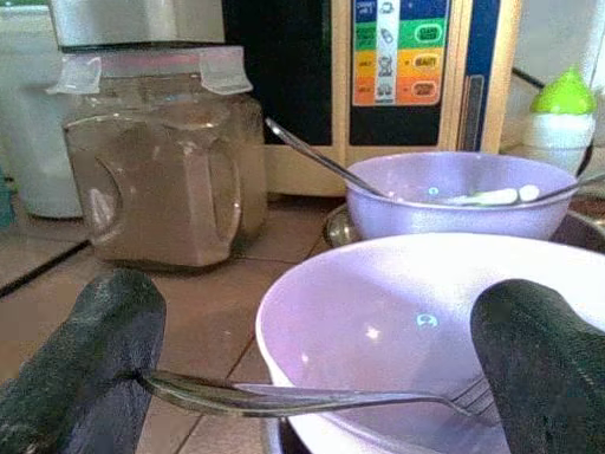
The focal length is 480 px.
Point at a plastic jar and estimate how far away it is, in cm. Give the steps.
Location: (163, 144)
Edges: (158, 51), (171, 265)
Span in pixels = √((171 - 158)² + (265 - 51)²) = 214 px
Physical span ≈ 13.4 cm
Depth = focal length × physical span / span in pixels = 480 × 13.4 / 214 = 30.1 cm
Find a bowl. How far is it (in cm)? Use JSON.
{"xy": [423, 177], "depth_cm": 36.5}
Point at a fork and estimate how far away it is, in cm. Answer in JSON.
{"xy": [210, 395], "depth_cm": 9.0}
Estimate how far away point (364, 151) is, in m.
0.397
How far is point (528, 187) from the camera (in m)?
0.328
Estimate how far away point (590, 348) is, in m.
0.071
